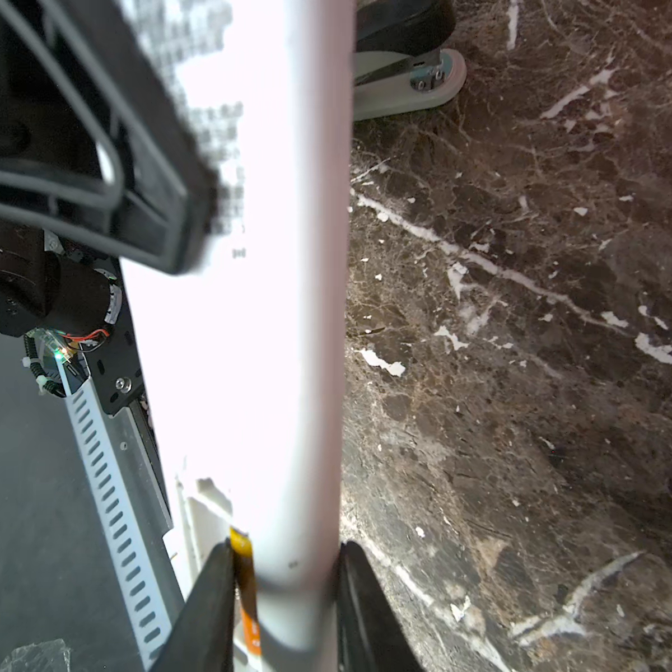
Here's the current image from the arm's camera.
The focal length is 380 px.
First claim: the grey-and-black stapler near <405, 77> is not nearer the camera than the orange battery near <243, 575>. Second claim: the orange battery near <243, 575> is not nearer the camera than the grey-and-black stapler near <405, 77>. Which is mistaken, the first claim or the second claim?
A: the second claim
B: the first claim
A

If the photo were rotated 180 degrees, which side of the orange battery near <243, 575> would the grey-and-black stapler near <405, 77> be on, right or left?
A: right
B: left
B

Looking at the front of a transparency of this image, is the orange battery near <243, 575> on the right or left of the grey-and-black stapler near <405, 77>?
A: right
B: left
B

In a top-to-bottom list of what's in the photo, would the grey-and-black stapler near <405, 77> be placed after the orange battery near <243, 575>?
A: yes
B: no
B

